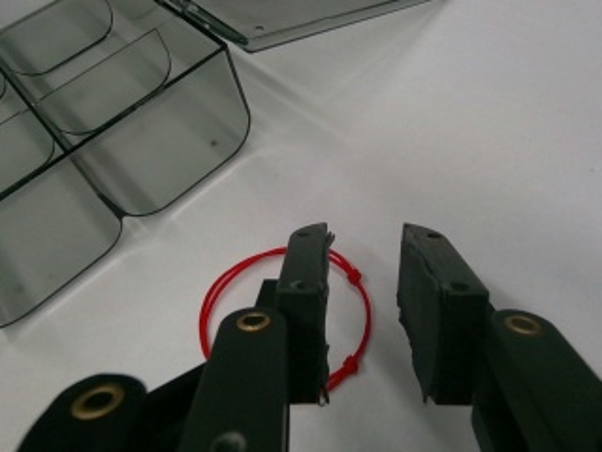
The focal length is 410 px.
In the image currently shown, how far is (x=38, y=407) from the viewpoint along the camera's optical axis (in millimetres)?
132

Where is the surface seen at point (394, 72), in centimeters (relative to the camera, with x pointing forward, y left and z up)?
(17.8, -4.1, 6.8)

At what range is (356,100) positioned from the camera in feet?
0.568

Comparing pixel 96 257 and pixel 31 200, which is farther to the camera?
pixel 96 257

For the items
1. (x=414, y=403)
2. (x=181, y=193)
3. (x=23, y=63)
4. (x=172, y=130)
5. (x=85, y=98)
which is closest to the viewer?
(x=414, y=403)

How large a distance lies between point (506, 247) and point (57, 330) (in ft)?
0.505

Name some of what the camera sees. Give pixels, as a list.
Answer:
- red cord bracelet [222, 290]

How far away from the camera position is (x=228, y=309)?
0.137 meters

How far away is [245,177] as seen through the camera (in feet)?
0.533

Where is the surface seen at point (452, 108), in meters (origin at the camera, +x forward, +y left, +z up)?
(0.162, -0.061, 0.048)

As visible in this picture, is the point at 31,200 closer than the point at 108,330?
Yes

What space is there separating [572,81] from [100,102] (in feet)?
0.676

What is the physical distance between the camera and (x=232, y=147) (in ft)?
0.535

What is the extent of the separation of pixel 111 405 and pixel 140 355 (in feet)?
0.282

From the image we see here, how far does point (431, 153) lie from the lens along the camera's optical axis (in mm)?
153

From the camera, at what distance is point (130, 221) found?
0.161m

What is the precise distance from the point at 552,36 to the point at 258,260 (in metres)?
0.160

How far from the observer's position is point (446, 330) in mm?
70
